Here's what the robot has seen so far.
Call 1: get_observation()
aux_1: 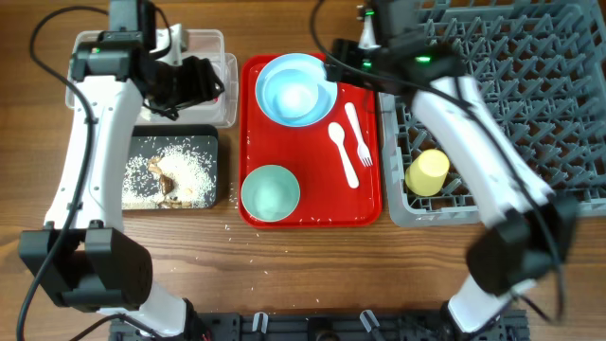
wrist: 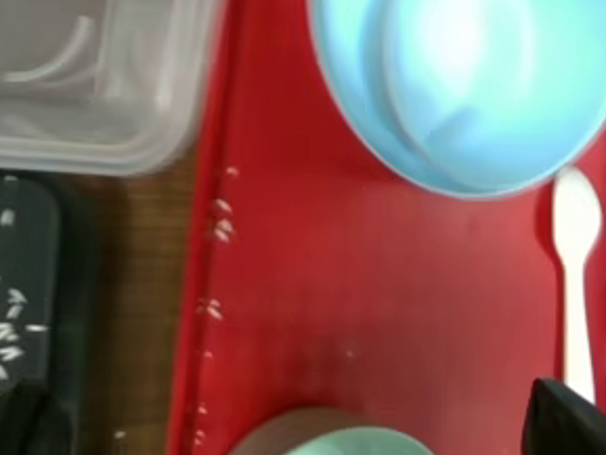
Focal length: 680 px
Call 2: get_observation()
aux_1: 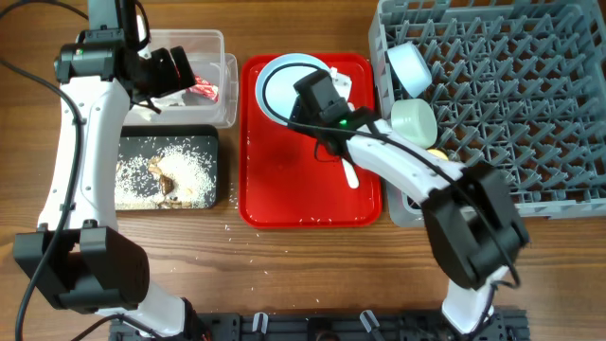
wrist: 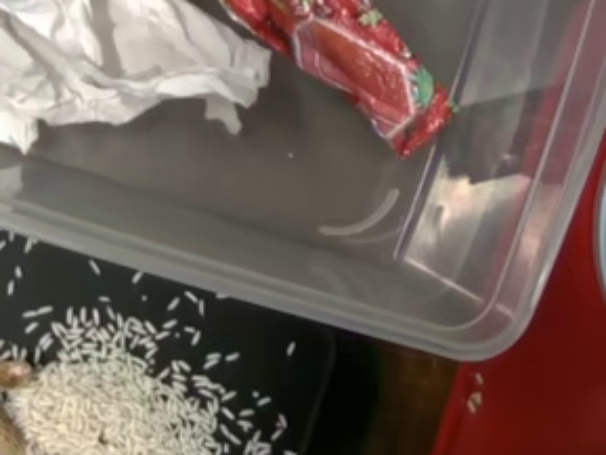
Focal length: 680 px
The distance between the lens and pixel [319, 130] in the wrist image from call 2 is 28.9 cm.
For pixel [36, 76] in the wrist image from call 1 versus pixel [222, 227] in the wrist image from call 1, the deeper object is pixel [222, 227] in the wrist image from call 1.
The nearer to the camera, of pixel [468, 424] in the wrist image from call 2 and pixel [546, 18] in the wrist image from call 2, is pixel [546, 18] in the wrist image from call 2.
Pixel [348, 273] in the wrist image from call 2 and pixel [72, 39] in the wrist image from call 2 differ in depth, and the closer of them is pixel [72, 39] in the wrist image from call 2.
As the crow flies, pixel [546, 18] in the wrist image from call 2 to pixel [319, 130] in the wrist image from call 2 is 10.2 cm.
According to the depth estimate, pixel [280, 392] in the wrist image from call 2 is 30.0 cm from the camera.
